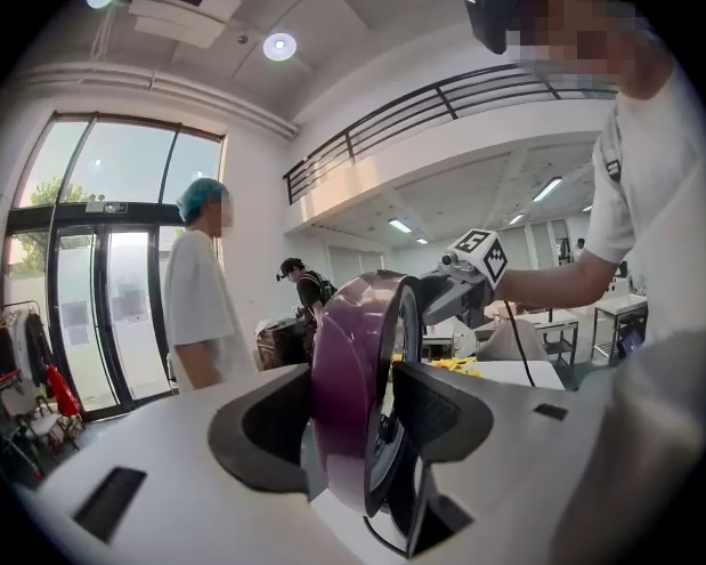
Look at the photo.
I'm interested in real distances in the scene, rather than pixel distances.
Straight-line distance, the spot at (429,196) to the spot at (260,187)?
329cm.
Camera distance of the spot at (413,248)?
639cm.
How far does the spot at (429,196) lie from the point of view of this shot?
300cm.
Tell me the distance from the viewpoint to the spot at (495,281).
22cm.
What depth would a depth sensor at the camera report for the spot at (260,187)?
282cm.
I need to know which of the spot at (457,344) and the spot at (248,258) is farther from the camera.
The spot at (457,344).
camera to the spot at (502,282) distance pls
24cm.
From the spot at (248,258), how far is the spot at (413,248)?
567cm.
